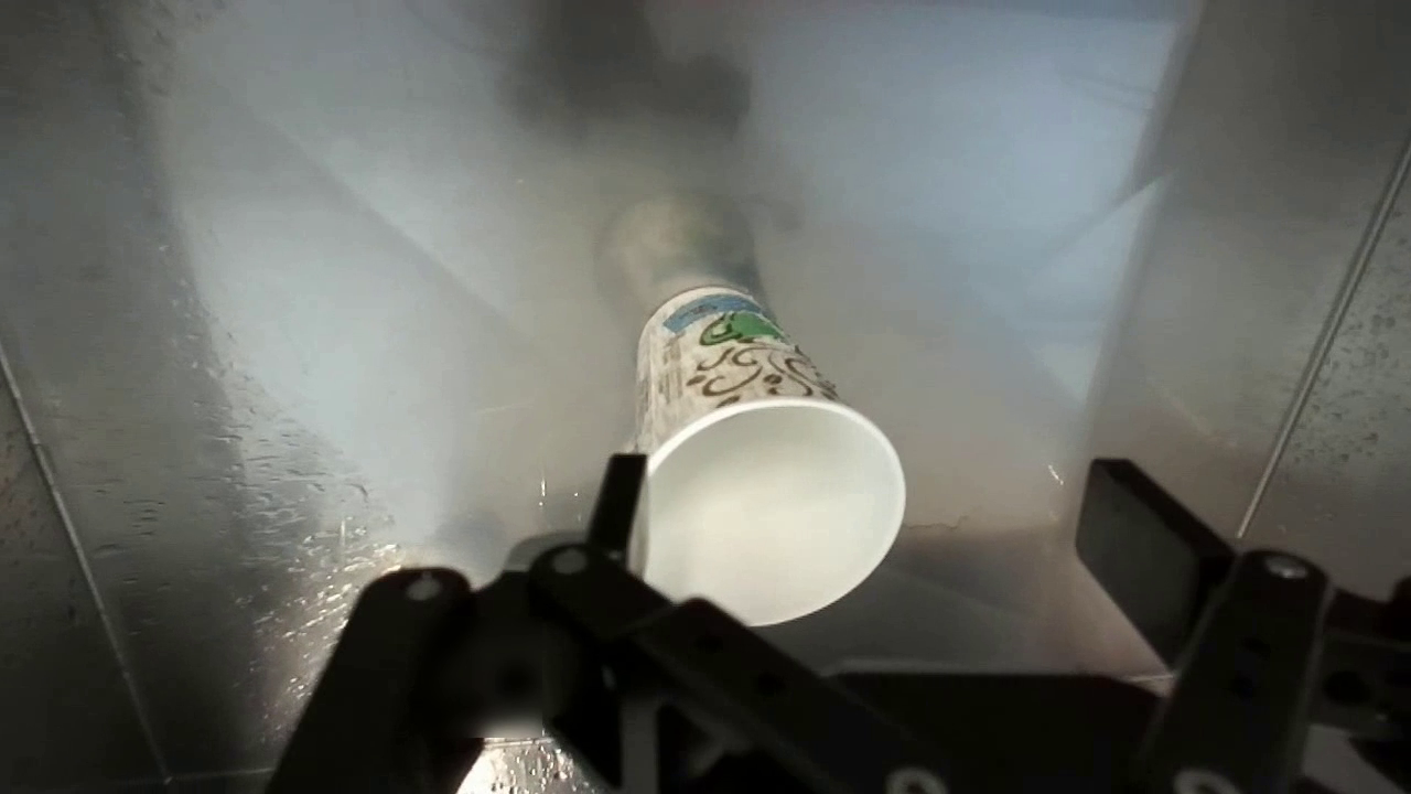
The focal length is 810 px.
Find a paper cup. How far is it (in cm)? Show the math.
Pixel: (776, 486)
Endpoints: (646, 452), (898, 462)
Size in the image = √((898 − 646)² + (462 − 452)²) = 252 px
True size ≈ 7.7 cm
Depth = focal length × true size / size in the image = 810 × 7.7 / 252 = 24.8 cm
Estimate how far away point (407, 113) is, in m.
0.278
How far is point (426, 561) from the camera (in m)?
0.370
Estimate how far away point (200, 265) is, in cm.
29.1
